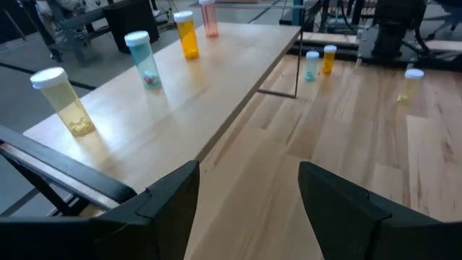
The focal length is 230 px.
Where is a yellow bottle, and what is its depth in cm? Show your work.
Location: (62, 101)
Endpoints: (44, 70), (79, 135)
Size in the image = sqrt((79 - 44)^2 + (135 - 70)^2) = 74 px
True size ≈ 6.5 cm
Depth = focal length * true size / size in the image = 230 * 6.5 / 74 = 20.2 cm
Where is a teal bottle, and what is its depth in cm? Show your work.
Location: (141, 59)
Endpoints: (135, 32), (149, 88)
Size in the image = sqrt((149 - 135)^2 + (88 - 32)^2) = 58 px
True size ≈ 6.5 cm
Depth = focal length * true size / size in the image = 230 * 6.5 / 58 = 25.8 cm
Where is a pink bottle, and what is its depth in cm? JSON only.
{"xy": [209, 17], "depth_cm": 40.0}
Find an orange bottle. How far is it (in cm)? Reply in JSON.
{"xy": [186, 35], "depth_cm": 33.0}
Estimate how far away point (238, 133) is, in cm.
43.0
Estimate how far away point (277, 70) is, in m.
0.604
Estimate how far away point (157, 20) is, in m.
3.965
